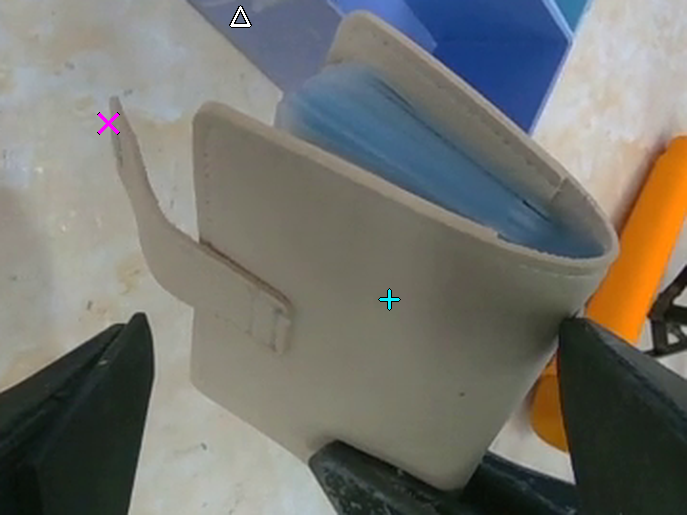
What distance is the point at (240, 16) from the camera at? about 0.276 metres
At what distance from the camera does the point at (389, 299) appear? about 0.160 metres
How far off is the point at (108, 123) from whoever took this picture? about 0.273 metres
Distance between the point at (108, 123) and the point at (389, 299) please about 0.153 metres
